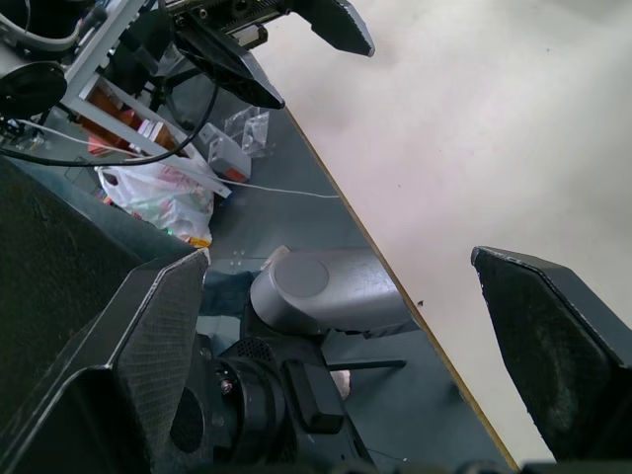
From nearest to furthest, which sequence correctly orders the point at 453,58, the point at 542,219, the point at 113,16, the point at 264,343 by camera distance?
the point at 542,219
the point at 453,58
the point at 264,343
the point at 113,16

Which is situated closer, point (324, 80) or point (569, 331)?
point (569, 331)

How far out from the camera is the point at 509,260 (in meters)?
0.09

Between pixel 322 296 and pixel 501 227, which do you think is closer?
pixel 501 227

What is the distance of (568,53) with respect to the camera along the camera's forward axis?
0.625 feet

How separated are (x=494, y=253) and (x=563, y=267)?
2.0 centimetres

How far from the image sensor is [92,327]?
0.213 ft

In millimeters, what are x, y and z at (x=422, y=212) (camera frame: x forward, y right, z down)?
(211, 58, -12)

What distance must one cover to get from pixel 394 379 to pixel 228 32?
0.91 metres

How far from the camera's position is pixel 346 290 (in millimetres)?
395

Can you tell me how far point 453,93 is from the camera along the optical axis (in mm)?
226

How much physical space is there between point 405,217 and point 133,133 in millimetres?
1238

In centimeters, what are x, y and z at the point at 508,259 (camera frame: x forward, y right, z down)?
(8.8, 4.4, 0.6)

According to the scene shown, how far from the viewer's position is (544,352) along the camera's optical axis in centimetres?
7.3

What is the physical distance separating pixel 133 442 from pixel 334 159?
8.91 inches

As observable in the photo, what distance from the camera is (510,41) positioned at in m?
0.21

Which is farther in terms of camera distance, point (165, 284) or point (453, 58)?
point (453, 58)

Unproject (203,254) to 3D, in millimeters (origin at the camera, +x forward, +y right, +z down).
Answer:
(106, -31, 5)

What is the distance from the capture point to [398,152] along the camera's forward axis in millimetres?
237

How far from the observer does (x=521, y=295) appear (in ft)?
0.27

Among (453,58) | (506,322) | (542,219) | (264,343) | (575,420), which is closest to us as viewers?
(575,420)

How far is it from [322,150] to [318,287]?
0.509 ft
